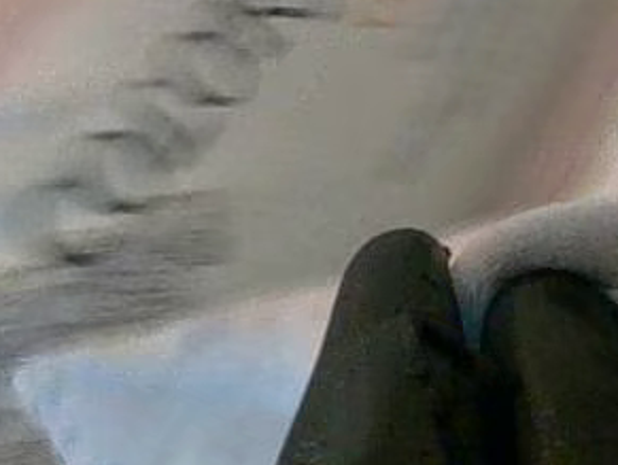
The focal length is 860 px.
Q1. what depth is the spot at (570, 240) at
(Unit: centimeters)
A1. About 8.4 centimeters.

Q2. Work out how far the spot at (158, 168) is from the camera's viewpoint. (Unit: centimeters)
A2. About 59.4 centimeters.

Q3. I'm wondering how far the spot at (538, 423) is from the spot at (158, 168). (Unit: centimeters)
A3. About 54.6 centimeters.

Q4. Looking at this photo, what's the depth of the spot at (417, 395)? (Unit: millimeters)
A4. About 65 millimeters.

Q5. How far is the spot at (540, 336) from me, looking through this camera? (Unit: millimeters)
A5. About 73 millimeters.

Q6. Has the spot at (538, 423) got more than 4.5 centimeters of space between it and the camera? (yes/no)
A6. Yes.

